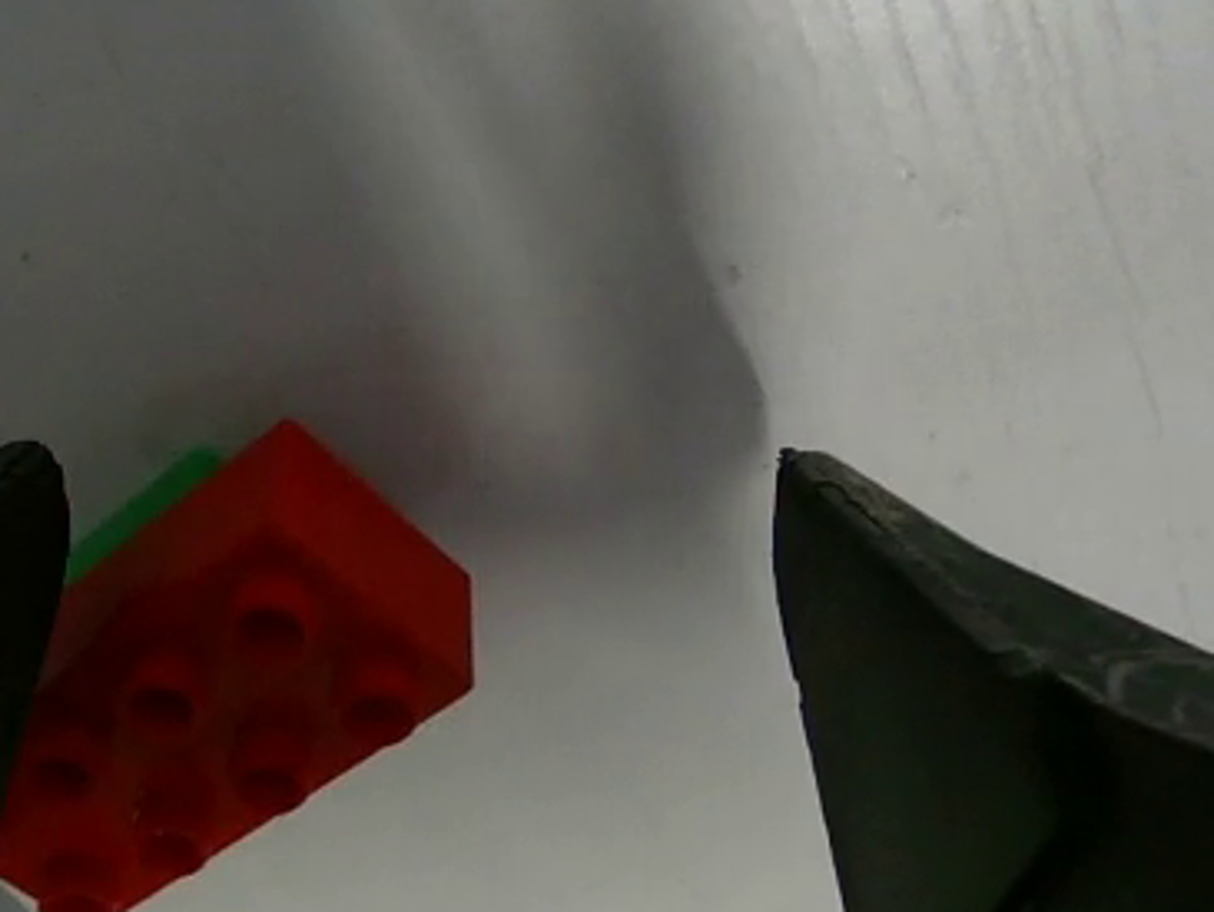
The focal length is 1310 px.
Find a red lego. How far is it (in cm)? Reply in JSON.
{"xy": [237, 668], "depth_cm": 14.0}
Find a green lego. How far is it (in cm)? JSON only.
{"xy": [160, 499], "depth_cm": 15.8}
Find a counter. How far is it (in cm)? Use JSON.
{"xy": [1016, 21], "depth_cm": 13.3}
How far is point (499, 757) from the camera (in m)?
0.187
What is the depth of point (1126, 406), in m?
0.158
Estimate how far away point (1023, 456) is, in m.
0.161
